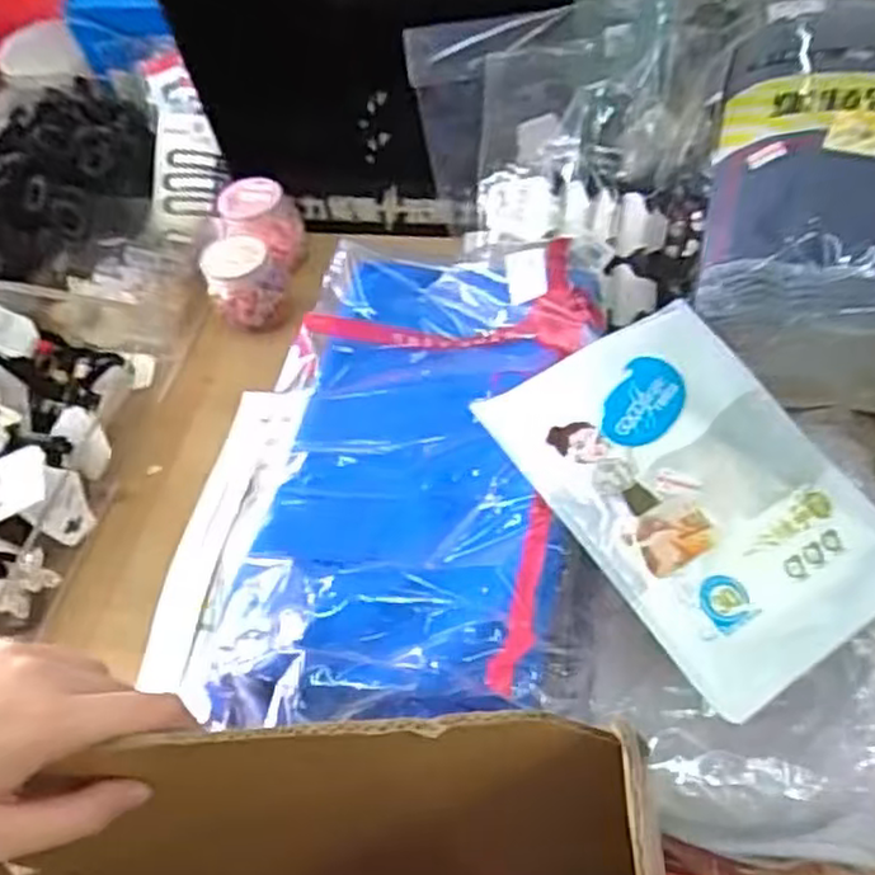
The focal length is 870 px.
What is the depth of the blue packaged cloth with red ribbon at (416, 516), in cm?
50.2
